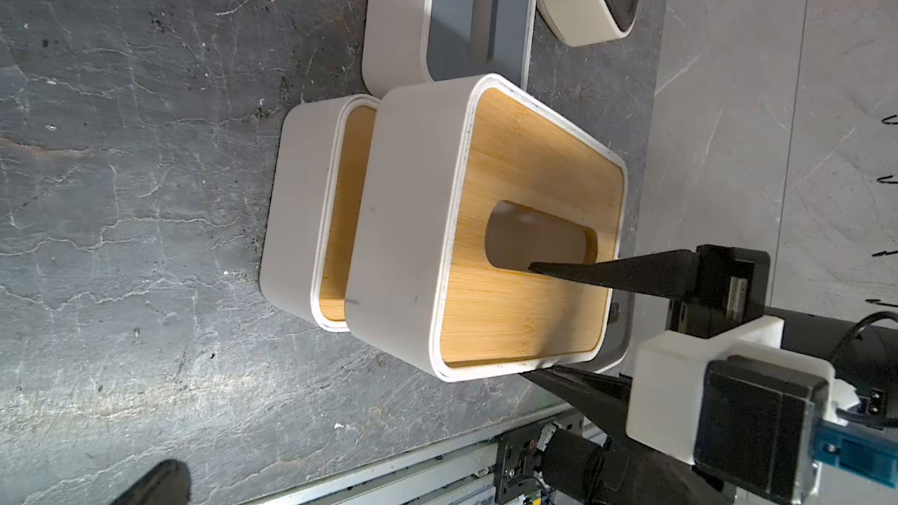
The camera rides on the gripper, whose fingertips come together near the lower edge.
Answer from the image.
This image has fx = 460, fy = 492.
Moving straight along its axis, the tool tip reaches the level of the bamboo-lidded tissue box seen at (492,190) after 12.8 cm.
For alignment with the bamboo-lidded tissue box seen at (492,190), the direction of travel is right.
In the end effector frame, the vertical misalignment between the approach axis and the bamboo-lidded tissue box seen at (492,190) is 0.9 cm up.
